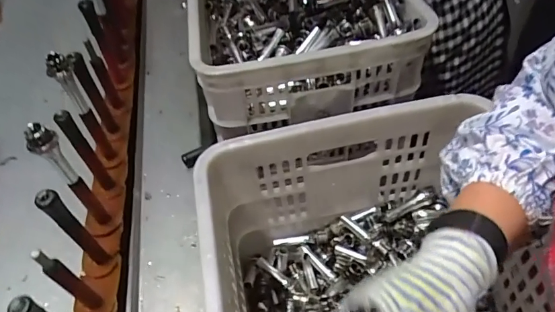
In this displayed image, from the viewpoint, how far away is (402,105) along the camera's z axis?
1.600ft

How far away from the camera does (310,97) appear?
643 millimetres

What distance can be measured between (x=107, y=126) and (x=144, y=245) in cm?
21.1

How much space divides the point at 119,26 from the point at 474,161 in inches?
28.68

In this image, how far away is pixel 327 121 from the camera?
49.0cm

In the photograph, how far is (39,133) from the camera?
0.40 metres

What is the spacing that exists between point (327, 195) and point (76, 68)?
1.260 feet

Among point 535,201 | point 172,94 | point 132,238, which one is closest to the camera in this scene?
point 535,201

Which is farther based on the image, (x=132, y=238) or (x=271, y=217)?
(x=271, y=217)

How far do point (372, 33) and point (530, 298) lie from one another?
1.436ft

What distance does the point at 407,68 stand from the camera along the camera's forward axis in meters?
0.64

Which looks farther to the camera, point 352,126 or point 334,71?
point 334,71

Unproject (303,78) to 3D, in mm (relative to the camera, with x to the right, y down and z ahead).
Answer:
(38, -113, 615)

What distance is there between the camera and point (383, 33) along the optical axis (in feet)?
2.21

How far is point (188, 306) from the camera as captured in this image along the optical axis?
47.9 cm

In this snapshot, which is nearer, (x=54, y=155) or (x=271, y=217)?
(x=54, y=155)

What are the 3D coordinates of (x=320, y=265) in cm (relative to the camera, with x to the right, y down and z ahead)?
(6.3, 16.1, 62.1)

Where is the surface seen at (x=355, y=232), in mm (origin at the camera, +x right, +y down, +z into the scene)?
(111, 110, 604)

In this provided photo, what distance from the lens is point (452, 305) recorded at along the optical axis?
0.26 metres

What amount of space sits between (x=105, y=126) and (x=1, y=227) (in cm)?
20.0

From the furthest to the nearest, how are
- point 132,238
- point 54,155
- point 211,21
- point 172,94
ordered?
point 211,21 > point 172,94 > point 132,238 > point 54,155

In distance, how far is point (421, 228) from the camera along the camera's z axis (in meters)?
0.57

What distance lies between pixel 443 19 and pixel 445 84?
131mm
